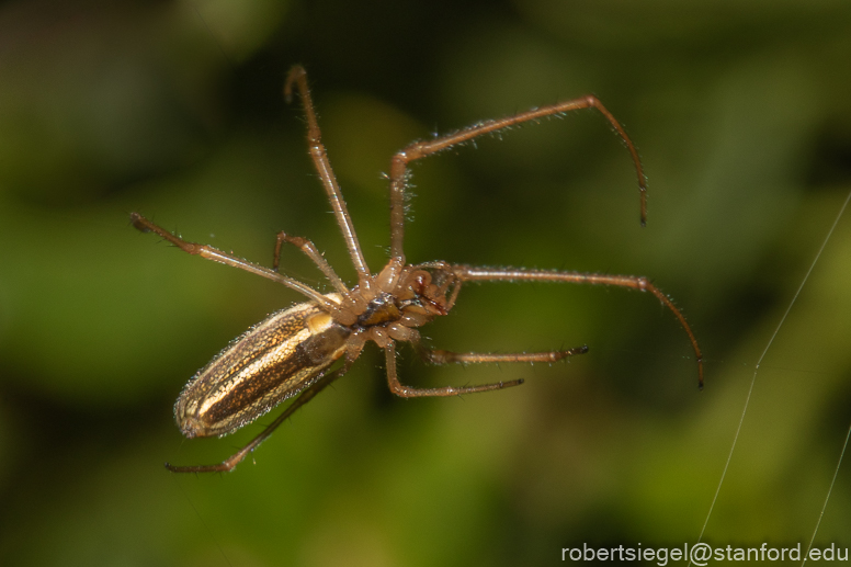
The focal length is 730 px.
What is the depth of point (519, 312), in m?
0.026
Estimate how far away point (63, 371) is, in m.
0.025
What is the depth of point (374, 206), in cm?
2.7
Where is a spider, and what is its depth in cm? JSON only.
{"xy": [359, 306], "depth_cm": 2.5}
